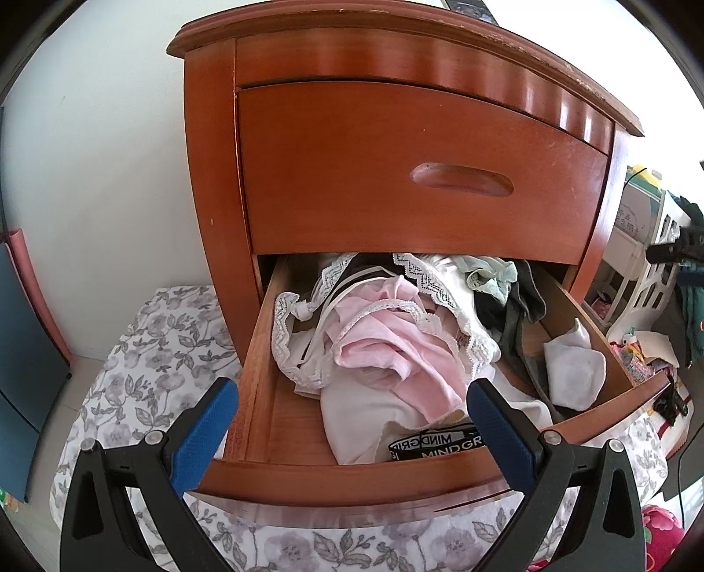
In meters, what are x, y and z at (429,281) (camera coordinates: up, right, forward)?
(0.017, 0.066, 0.220)

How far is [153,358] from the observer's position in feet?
1.516

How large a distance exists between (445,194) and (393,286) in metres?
0.094

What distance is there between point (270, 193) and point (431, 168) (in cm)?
13.5

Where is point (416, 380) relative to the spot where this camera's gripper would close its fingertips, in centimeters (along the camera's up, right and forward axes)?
(-2.1, 4.7, 5.2)

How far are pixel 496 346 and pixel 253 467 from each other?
9.46 inches

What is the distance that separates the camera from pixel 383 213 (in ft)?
0.723

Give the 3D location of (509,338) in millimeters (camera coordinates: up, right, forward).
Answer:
(-40, 174, 259)

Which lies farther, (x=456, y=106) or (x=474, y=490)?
(x=456, y=106)

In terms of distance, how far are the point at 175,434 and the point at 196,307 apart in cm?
63.2

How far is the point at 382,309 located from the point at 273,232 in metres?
0.116

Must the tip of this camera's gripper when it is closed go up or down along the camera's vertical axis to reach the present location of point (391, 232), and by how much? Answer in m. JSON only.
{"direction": "up", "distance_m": 0.096}

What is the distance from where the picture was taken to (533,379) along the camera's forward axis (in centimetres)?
22.2

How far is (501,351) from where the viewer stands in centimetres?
26.3

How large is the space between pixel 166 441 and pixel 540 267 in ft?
1.408

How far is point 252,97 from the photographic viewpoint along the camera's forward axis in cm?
15.2

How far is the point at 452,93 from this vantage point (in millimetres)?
155

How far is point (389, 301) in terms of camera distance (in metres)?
0.197

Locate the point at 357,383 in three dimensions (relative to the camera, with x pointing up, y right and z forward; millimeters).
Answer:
(-61, 5, 197)

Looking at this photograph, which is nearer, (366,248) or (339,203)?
(339,203)

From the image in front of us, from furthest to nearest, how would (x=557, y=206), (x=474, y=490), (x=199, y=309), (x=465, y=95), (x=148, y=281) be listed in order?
(x=148, y=281)
(x=199, y=309)
(x=557, y=206)
(x=465, y=95)
(x=474, y=490)

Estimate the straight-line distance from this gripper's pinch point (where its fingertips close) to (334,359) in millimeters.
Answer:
59

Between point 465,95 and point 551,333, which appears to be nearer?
point 465,95

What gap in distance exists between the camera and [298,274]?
0.316 m

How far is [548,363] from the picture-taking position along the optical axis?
233 mm

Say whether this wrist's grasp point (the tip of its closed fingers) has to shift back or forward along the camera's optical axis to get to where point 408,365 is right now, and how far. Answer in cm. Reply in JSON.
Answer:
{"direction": "forward", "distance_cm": 4.8}

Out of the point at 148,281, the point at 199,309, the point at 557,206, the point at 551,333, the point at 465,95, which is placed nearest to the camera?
the point at 465,95
